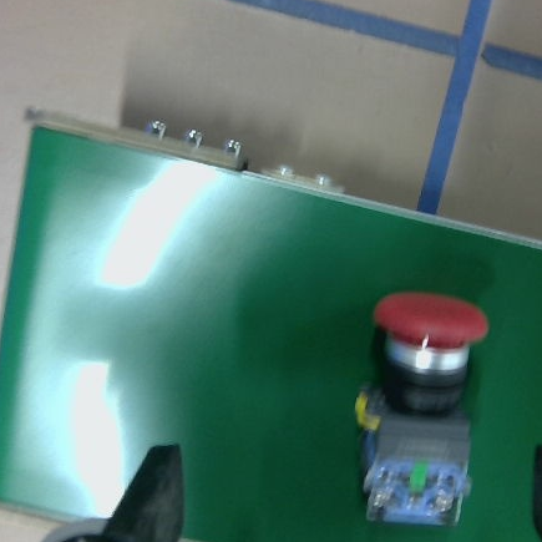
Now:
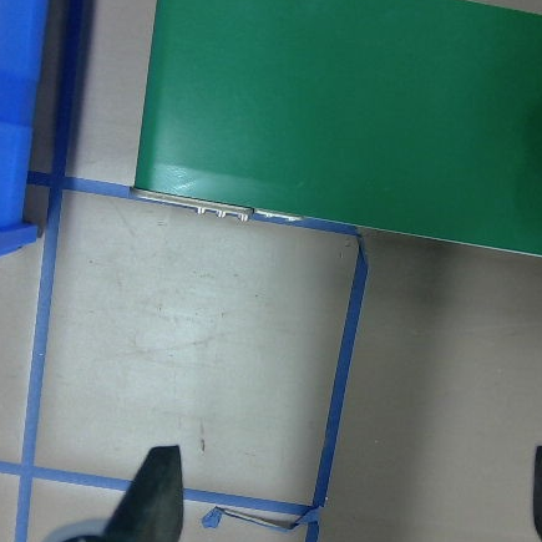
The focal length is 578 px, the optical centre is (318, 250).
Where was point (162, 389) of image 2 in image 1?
out of view
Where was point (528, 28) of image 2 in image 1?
out of view
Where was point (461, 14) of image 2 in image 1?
[518, 261]
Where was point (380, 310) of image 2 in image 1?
out of view
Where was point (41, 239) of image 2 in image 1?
out of view
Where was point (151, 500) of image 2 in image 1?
on the gripper
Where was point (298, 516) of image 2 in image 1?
out of view
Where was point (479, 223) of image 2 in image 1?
out of view
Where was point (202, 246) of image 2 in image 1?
hidden
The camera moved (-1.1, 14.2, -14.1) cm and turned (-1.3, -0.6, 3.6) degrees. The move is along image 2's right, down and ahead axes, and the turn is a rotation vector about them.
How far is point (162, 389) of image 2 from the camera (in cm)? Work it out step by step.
Match in image 1: out of view, so can't triangulate
Depth: about 46.7 cm
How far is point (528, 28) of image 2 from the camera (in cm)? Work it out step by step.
Match in image 1: out of view, so can't triangulate
Depth: about 36.3 cm
